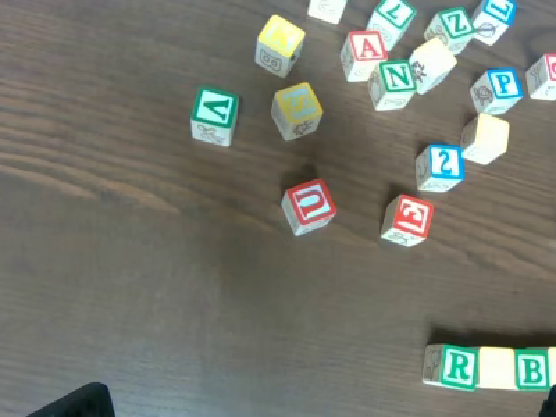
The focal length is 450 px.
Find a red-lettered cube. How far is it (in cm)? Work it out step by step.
Pixel: (307, 203)
Edges: (299, 184), (317, 228)
Size in the image = √((317 - 299)² + (228 - 184)²) = 48 px
Actual size ≈ 3.5 cm
Distance from the camera = focal length · actual size / size in the image = 450 · 3.5 / 48 = 32.8 cm
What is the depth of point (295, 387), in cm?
33.6
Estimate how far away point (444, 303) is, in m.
0.377
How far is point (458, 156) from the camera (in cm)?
37.6
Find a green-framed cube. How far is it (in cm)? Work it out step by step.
Pixel: (214, 113)
Edges: (208, 141), (220, 91)
Size in the image = √((220 - 208)² + (141 - 91)²) = 51 px
Actual size ≈ 3.9 cm
Distance from the camera = focal length · actual size / size in the image = 450 · 3.9 / 51 = 34.4 cm
